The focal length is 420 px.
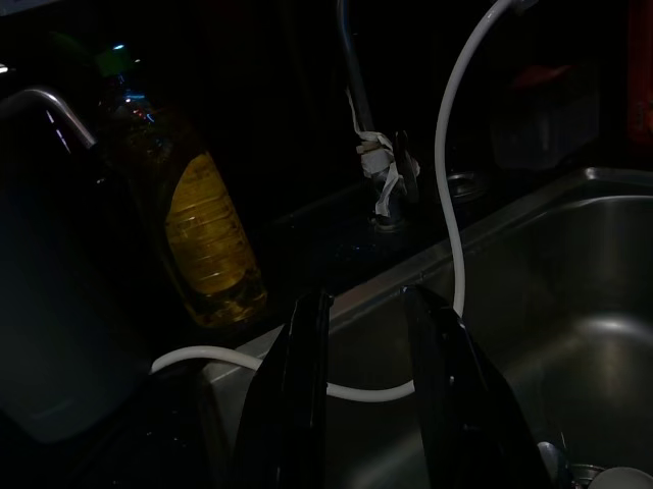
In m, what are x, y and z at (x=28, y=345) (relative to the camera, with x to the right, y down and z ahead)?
(-0.217, 0.077, 0.295)

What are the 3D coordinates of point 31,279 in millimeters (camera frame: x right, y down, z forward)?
(-211, 29, 290)

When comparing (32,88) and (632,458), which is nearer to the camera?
(32,88)

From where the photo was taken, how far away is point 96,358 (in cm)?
32.7

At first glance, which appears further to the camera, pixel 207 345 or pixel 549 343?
pixel 549 343

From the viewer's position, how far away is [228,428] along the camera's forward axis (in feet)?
1.125

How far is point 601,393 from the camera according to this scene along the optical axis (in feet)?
1.562

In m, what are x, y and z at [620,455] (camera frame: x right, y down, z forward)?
(0.298, 0.223, 0.422)

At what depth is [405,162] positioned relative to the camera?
0.418 m

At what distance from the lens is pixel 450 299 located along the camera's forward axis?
466 mm

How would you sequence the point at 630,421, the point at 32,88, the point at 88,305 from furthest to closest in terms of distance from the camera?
the point at 630,421, the point at 88,305, the point at 32,88

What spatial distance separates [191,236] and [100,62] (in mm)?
160

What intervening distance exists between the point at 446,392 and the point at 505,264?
453mm

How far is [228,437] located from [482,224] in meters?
0.350

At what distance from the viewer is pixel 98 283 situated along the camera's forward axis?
346mm

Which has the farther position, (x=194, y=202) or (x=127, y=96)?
(x=194, y=202)

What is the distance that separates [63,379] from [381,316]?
28.5 cm

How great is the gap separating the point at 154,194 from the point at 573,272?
488 mm

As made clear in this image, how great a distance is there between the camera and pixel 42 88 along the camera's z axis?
21.9cm

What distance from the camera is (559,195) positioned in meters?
0.512

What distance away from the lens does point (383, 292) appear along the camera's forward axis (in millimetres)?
438

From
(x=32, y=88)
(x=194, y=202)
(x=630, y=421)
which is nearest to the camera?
(x=32, y=88)

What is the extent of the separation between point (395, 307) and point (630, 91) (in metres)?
0.392
